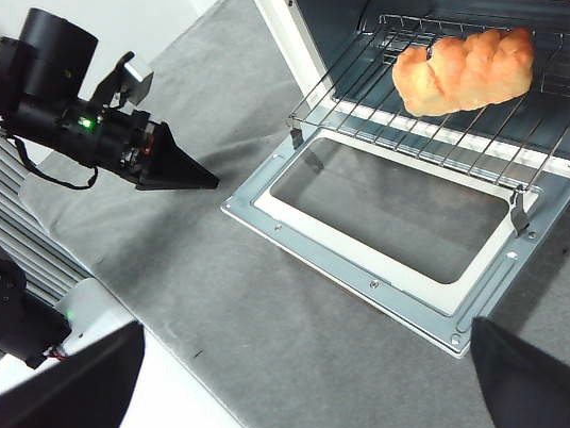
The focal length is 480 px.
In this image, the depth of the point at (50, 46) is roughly 45.0 centimeters.
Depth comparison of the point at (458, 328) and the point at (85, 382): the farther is the point at (458, 328).
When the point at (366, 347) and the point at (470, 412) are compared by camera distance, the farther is the point at (366, 347).
